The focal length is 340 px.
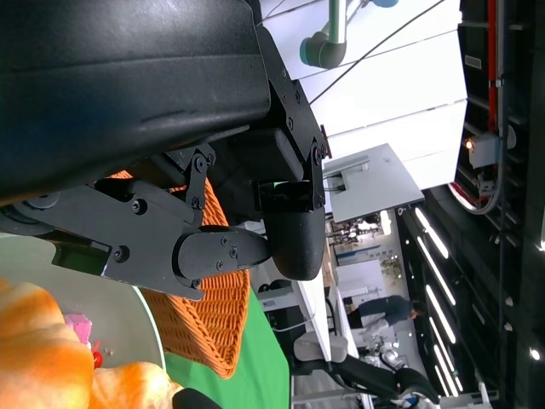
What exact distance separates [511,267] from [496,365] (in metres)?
2.00

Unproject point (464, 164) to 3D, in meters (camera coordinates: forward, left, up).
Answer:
(4.330, -2.453, 0.538)

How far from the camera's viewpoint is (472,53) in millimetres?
3569

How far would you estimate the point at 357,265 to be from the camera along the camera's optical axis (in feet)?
16.01

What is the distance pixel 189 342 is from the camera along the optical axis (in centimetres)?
34.6

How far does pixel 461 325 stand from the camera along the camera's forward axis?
16.357 ft

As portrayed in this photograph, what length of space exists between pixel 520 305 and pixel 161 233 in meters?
4.94

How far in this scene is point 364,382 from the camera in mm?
1717

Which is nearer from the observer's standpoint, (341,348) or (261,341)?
(261,341)

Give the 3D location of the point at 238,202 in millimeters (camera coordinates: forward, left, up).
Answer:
(956, 112, 7)

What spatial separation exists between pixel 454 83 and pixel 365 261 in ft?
11.25

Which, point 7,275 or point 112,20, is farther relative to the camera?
point 7,275

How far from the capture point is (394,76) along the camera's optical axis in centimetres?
179.7

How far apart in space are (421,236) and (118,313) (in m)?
5.04

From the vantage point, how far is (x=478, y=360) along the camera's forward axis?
5029mm

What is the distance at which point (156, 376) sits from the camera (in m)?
0.21

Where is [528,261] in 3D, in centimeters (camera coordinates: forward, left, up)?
(360.0, -275.3, -61.8)

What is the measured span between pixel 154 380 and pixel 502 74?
393.1 cm

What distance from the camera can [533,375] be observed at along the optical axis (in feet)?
13.03

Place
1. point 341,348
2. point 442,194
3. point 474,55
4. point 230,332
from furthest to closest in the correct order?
point 442,194 → point 474,55 → point 341,348 → point 230,332

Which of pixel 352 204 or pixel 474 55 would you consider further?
pixel 474 55

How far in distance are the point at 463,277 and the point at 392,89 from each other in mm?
3988

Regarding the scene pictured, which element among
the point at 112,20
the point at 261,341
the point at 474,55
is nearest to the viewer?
the point at 112,20
